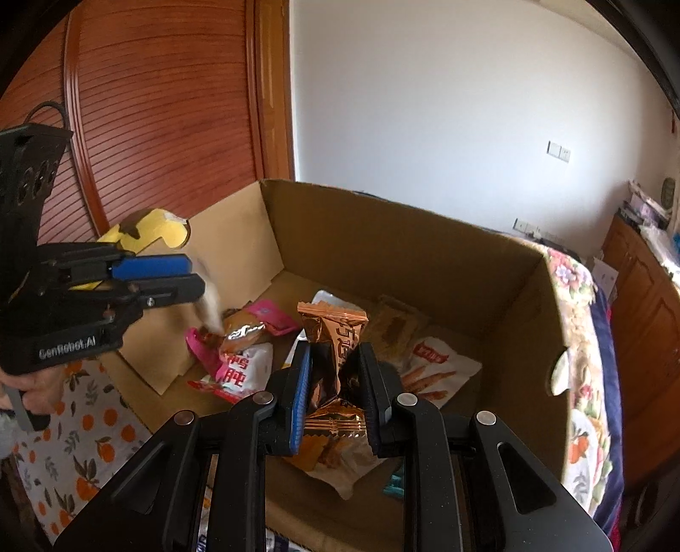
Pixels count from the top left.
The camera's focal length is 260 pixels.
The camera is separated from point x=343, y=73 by 1411 mm.
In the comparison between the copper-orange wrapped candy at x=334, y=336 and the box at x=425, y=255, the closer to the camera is the copper-orange wrapped candy.
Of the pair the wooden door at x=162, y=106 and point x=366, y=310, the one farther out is the wooden door at x=162, y=106.
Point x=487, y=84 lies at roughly 1033 mm from the camera.
